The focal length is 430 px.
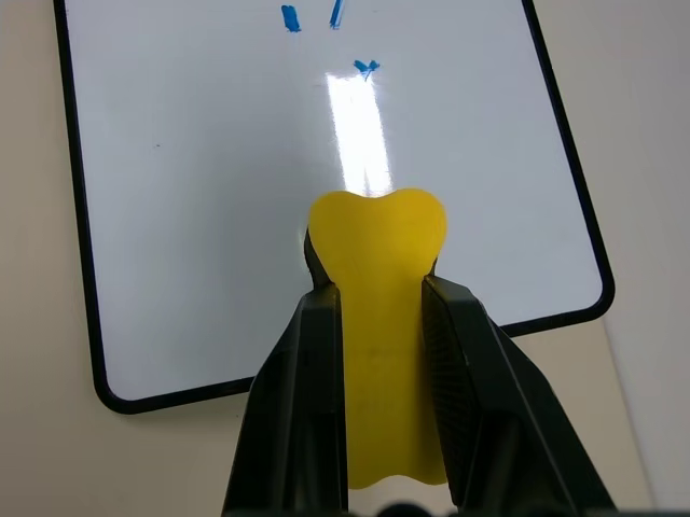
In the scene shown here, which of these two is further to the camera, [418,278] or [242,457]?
[418,278]

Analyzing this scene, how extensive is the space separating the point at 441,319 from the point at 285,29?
0.538ft

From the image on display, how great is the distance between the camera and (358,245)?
0.099m

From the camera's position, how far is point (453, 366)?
0.072 metres

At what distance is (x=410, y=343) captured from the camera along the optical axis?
9.5cm

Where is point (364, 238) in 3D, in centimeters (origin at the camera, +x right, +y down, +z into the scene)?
(0.6, -0.5, 10.0)

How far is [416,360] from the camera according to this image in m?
0.094

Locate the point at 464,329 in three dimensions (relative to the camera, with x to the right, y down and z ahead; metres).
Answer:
(0.021, 0.012, 0.073)

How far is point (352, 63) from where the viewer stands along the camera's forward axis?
0.192m

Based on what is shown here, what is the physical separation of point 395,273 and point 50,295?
158 millimetres

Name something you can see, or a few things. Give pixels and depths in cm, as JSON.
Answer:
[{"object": "eraser", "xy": [380, 323], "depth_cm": 9.6}]

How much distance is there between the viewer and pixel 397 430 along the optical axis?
0.290 ft

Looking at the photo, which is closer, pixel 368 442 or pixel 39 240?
pixel 368 442

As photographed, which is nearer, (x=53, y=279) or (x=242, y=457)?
(x=242, y=457)

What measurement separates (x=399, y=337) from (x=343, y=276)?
0.019m

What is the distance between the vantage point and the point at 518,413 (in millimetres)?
61

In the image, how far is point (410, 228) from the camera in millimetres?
102

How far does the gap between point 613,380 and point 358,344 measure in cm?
18.9
